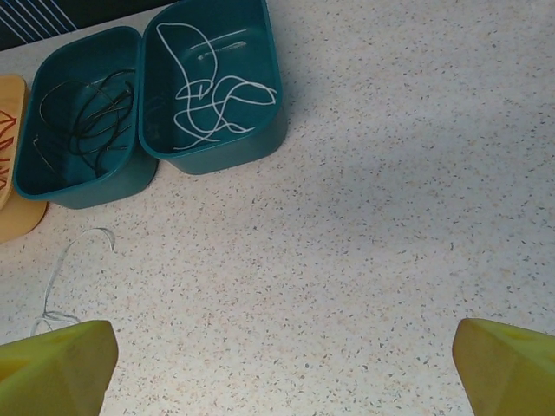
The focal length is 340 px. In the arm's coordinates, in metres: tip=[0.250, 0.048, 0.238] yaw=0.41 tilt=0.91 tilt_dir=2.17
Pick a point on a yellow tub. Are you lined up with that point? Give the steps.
Yellow tub: pixel (22, 214)
Where the gripper would land, going straight down: (346, 356)
Offset right in the image ~ -0.374 m
Offset up in the image ~ 0.164 m
Image right, in the arm's axes = (cos(yaw), sin(yaw)) = (cos(0.41), sin(0.41)) = (0.917, 0.399)
Image up, in the arm's axes = (-sin(yaw), cos(yaw)) = (-0.399, 0.917)
Move = offset right * image right + offset up * image up = -0.374 * (0.917, 0.399) + 0.164 * (-0.399, 0.917) = (-0.408, 0.001) m
Goal = tip + move = (0.250, 0.048) + (-0.408, 0.001) = (-0.158, 0.049) m
Distance to move = sqrt((-0.408)**2 + 0.001**2) = 0.408 m
Lined up (within 0.02 m)? 0.408 >= 0.02, so no
